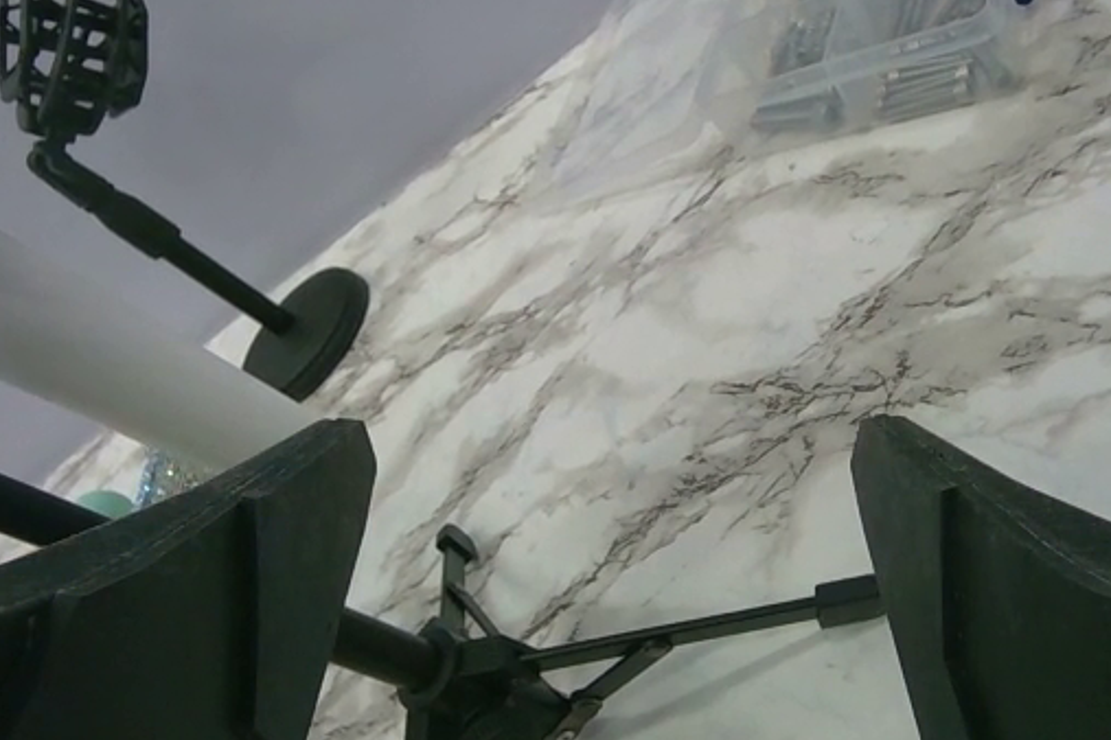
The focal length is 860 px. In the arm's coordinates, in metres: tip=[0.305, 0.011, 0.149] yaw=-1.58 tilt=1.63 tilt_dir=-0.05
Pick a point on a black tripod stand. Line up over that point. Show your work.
Black tripod stand: at (73, 51)
Going straight down, the gripper lands at: (925, 688)
Gap right in the image ≈ -0.285 m
Gap up in the image ≈ 0.320 m
Image right, in the arm's axes = (cos(yaw), sin(yaw)) = (cos(-1.58), sin(-1.58)) = (-0.009, -1.000)
Image up, in the arm's axes = (-sin(yaw), cos(yaw)) = (1.000, -0.009)
Move = gap right · image right + gap up · image up = -0.285 · (-0.009, -1.000) + 0.320 · (1.000, -0.009) = (0.323, 0.282) m
Goal = tip + move = (0.305, 0.011) + (0.323, 0.282) = (0.628, 0.293) m
Distance to move = √(0.323² + 0.282²) = 0.429 m
Lined up to begin with (within 0.02 m)? 0.429 ≥ 0.02, so no
